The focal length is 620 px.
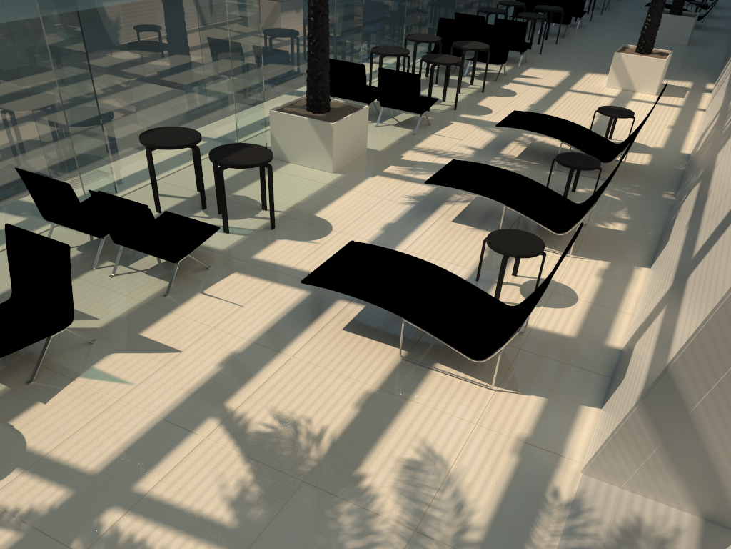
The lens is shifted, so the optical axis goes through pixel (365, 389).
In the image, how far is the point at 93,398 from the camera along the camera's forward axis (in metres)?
4.71

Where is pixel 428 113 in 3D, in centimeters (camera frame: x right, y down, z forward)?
(110, -480, 1079)

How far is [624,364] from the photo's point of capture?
16.4 feet

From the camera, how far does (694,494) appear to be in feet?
13.2

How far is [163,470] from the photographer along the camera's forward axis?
4.19 m

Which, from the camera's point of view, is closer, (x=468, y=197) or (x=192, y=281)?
(x=192, y=281)

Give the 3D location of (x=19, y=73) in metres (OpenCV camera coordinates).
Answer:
(-3.29, -3.01, 5.92)

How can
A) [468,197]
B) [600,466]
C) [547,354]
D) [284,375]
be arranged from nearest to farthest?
[600,466]
[284,375]
[547,354]
[468,197]

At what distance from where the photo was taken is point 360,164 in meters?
8.75

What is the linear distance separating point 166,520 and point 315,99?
6532 millimetres

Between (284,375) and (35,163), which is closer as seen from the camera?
(284,375)

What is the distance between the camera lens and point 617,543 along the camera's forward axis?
12.8 feet

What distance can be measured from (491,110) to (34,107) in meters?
7.73

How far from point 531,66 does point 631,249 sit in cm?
892

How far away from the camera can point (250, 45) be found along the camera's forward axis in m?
8.18

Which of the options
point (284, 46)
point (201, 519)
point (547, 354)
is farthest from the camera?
point (284, 46)

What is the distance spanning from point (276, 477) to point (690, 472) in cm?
267

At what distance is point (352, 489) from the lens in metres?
4.14

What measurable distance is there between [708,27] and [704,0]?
3.76 m

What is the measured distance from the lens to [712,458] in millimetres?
3819

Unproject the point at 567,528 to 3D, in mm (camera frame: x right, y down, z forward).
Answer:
(1288, 881, 3975)

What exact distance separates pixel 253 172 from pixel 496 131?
4.29 meters

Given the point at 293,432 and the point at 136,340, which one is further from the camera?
the point at 136,340
